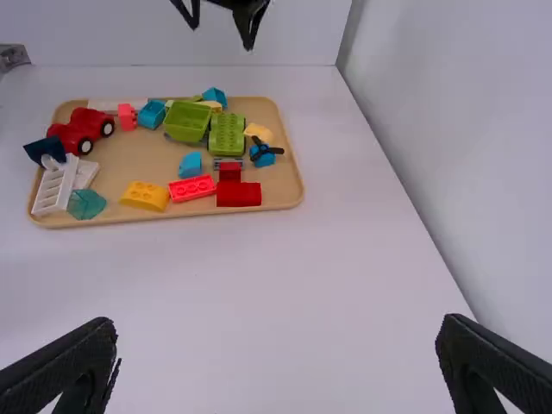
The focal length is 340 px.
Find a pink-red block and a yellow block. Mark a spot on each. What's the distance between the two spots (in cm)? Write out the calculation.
Pink-red block: pixel (191, 189), depth ≈ 49.0 cm
Yellow block: pixel (145, 197), depth ≈ 45.9 cm
Gap across the image ≈ 5.7 cm
Depth gap = 49.0 − 45.9 = 3.1 cm
Total distance = √(gap across the image² + depth gap²) = √(5.7² + 3.1²) = 6.5 cm
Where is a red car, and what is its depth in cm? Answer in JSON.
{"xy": [82, 129], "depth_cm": 51.2}
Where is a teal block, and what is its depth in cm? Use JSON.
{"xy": [84, 204], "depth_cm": 44.5}
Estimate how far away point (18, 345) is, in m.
0.352
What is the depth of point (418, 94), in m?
0.554
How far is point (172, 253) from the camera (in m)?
0.439
